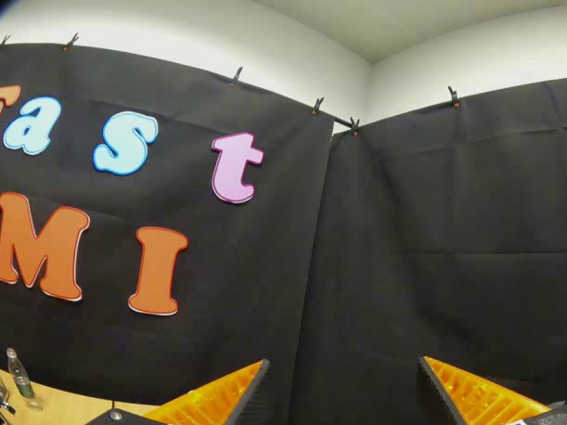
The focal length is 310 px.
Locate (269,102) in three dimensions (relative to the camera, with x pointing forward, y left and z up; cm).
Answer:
(111.3, 7.1, 49.5)

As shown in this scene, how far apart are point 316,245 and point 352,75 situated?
1977 mm

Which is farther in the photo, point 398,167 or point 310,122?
point 310,122

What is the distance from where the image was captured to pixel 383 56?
7.545ft

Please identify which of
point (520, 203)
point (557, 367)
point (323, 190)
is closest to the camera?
point (557, 367)

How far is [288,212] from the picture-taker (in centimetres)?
106.6

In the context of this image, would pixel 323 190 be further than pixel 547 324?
Yes

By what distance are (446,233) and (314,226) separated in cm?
51.5

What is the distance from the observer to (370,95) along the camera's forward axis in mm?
2270

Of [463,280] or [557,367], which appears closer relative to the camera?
[557,367]

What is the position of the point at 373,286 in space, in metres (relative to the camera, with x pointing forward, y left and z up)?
(0.844, -0.269, -0.255)

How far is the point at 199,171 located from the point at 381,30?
2155mm

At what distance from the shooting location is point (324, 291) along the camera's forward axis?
101.5 cm

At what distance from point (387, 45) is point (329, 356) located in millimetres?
2673

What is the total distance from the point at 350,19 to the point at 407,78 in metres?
0.790

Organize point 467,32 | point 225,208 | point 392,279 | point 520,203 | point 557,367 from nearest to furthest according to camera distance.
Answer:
point 557,367, point 520,203, point 392,279, point 225,208, point 467,32

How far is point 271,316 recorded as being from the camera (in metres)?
0.974

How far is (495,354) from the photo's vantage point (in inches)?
17.85

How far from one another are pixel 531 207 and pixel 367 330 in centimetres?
60.9

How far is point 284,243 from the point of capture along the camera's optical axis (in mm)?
1037

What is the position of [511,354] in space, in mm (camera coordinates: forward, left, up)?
(419, -469, -341)

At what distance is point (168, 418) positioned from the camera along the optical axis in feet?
0.272

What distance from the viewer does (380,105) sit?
209.4cm
